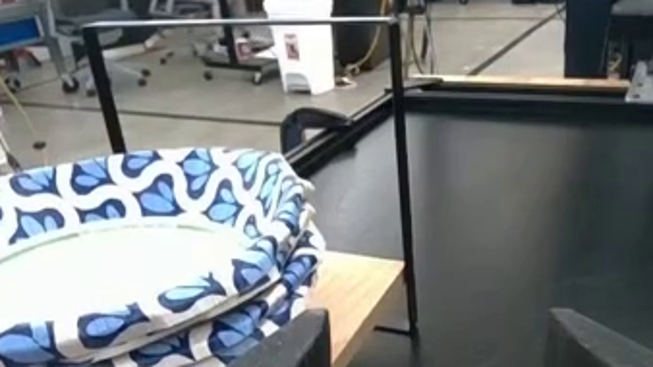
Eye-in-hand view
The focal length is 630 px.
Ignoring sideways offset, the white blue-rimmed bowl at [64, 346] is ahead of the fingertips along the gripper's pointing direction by 0.082 metres.
